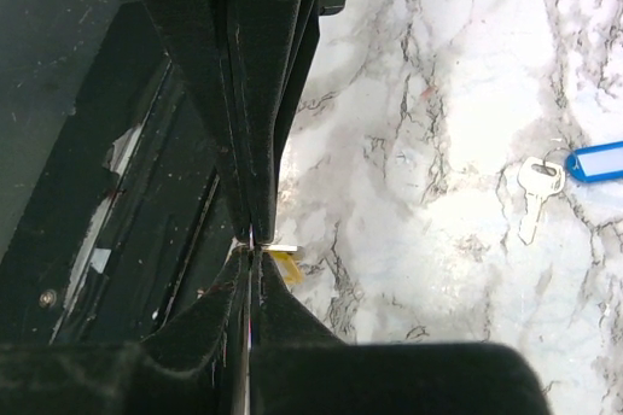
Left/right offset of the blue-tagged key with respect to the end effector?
Right: 210 mm

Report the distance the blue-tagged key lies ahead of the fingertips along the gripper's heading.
Roughly 113 mm

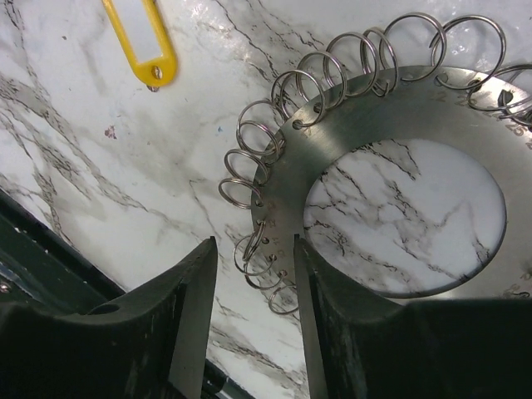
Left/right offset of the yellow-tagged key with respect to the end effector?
Left: 50 mm

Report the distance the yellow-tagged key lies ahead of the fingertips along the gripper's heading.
Roughly 67 mm

